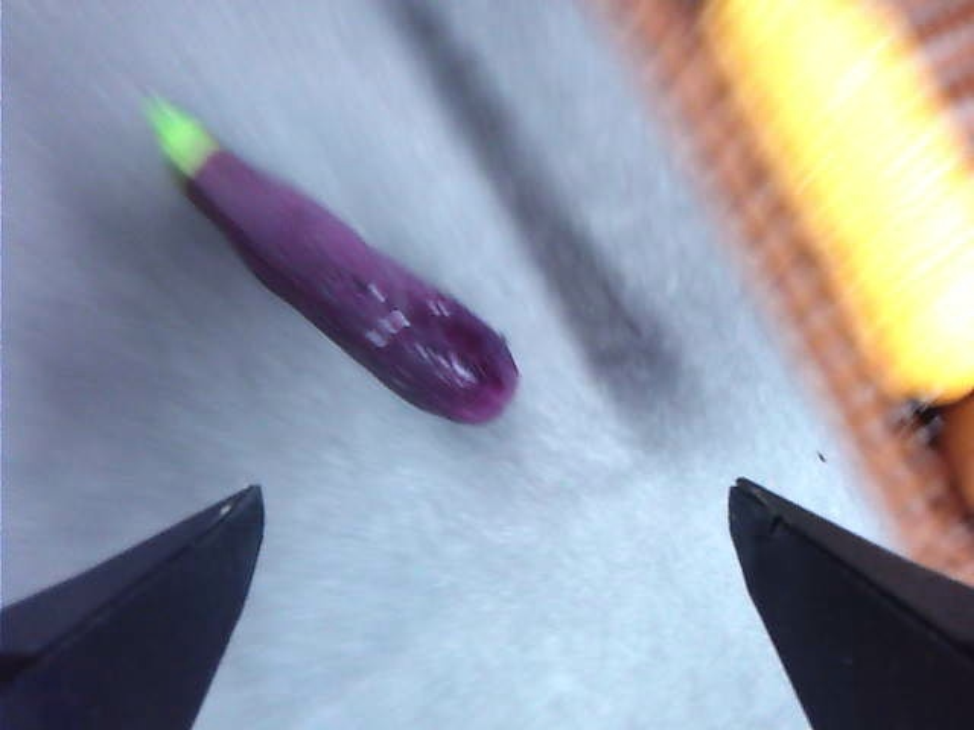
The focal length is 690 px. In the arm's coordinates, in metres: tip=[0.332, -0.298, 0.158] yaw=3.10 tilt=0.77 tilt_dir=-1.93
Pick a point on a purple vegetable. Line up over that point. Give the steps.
Purple vegetable: pixel (411, 333)
Where the gripper would land: (387, 567)
Gap right in the picture ≈ -0.002 m
Gap up in the picture ≈ 0.077 m
Picture right, in the arm's axes = (cos(yaw), sin(yaw)) = (cos(3.10), sin(3.10)) = (-0.999, 0.042)
Picture up, in the arm's axes = (-sin(yaw), cos(yaw)) = (-0.042, -0.999)
Move = gap right × picture right + gap up × picture up = -0.002 × (-0.999, 0.042) + 0.077 × (-0.042, -0.999) = (-0.001, -0.077) m
Target = tip + move = (0.332, -0.298) + (-0.001, -0.077) = (0.331, -0.375) m
Distance to move = √((-0.001)² + (-0.077)²) = 0.077 m
Lined up already (within 0.02 m)? 0.077 ≥ 0.02, so no
